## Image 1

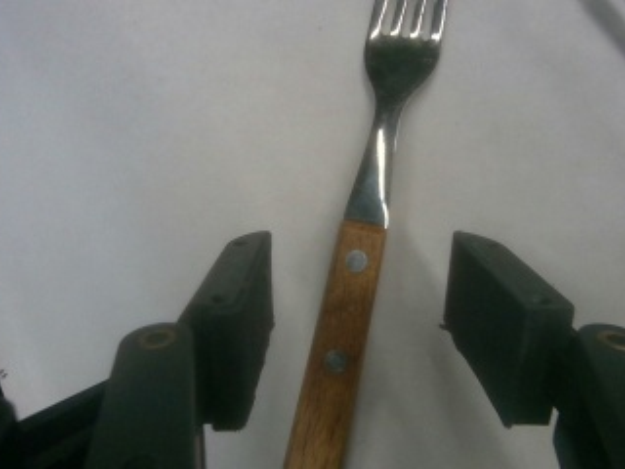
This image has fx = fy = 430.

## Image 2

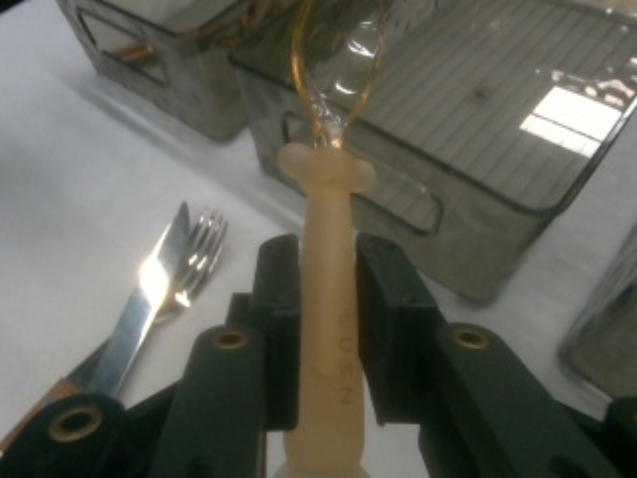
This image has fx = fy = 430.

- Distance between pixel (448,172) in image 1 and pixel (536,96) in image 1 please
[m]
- 0.036 m.
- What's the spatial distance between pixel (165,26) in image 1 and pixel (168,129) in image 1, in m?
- 0.039 m.
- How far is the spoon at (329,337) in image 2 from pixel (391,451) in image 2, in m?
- 0.119 m.
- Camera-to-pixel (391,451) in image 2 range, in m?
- 0.175 m.
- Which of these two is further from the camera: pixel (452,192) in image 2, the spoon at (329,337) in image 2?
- Pixel (452,192) in image 2.
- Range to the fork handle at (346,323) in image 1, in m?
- 0.113 m.
